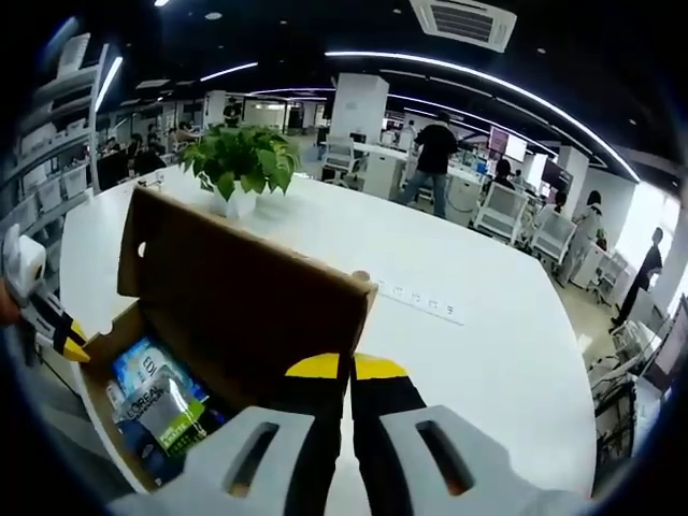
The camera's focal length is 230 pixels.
**Question:** Could you estimate how far pixel [428, 338] is from the camera (m)? Digits only.
**Answer:** 0.37

**Question:** Could you estimate how far pixel [340, 165] is from the camera (m)? Digits only.
**Answer:** 3.24

**Question:** Could you estimate how far pixel [364, 383] is from the camera (m)? Digits only.
**Answer:** 0.08

**Question:** Could you estimate how far pixel [326, 86] is from the camera (m)? Digits only.
**Answer:** 4.85

